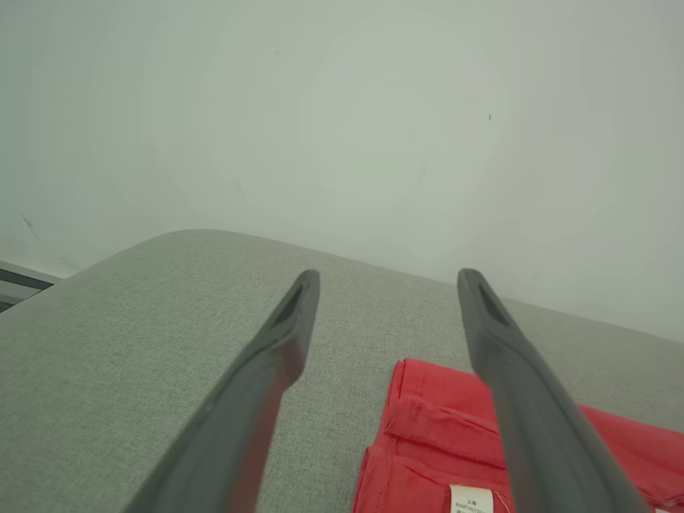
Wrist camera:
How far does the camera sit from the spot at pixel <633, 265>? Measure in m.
0.570 metres
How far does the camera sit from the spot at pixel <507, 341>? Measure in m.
0.074 metres
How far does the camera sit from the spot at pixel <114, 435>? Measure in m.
0.222 metres
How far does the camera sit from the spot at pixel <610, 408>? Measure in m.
0.281 metres
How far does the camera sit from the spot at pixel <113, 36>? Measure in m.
0.617 metres
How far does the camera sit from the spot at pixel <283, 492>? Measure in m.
0.199 metres
